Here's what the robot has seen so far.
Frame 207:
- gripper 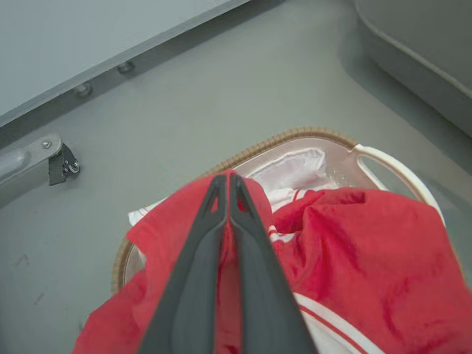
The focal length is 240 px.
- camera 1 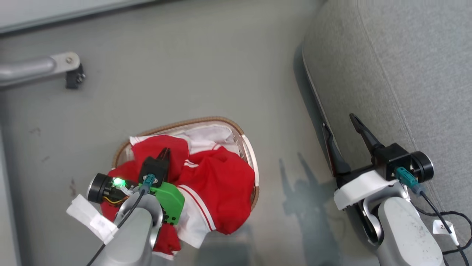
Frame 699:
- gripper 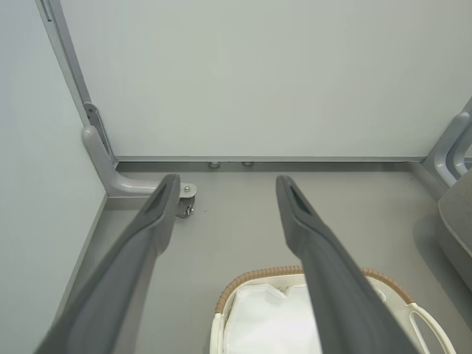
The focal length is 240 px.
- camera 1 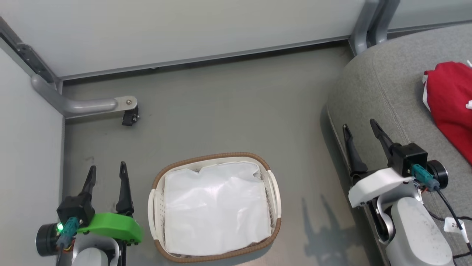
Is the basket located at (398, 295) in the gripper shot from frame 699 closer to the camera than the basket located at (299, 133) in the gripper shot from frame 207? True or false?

False

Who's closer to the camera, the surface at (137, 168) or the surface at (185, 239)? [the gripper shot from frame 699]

The surface at (185, 239)

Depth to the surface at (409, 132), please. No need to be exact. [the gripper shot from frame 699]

68 centimeters

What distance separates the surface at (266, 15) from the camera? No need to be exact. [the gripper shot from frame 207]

59 centimeters

